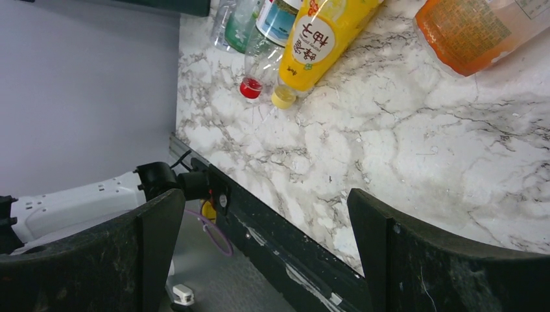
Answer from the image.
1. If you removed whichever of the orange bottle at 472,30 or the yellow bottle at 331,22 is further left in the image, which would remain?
The orange bottle.
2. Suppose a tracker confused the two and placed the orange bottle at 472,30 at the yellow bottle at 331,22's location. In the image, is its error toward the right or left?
Left.
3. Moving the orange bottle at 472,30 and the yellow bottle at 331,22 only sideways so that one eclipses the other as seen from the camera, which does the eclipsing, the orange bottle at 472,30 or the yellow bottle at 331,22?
The orange bottle.
